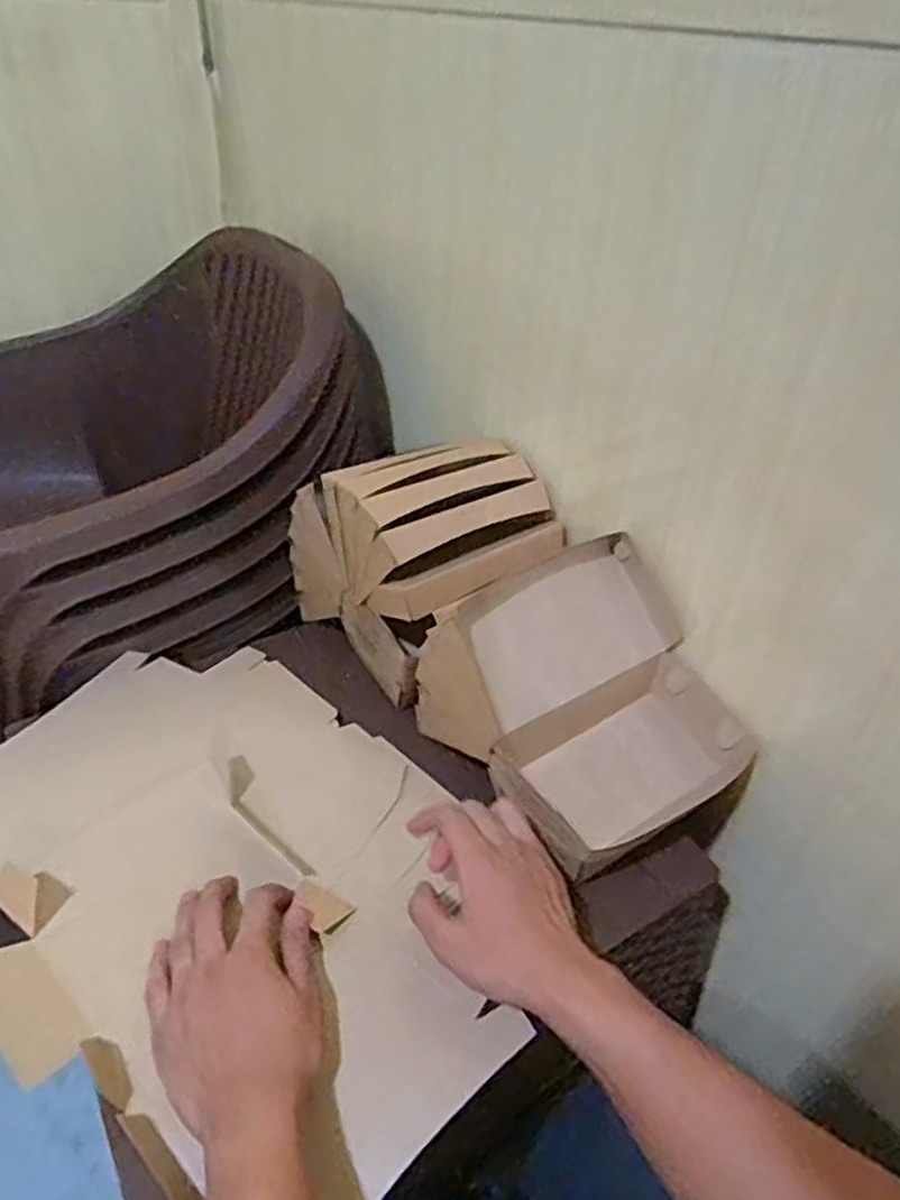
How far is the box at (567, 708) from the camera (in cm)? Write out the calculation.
Edges: (486, 588), (651, 840)
Actual size ≈ 23.9 cm
Size in pixels = √((651 − 486)² + (840 − 588)²) = 301 px
Focal length ≈ 790 px
Distance from the camera = focal length × actual size / size in pixels = 790 × 23.9 / 301 = 62.7 cm
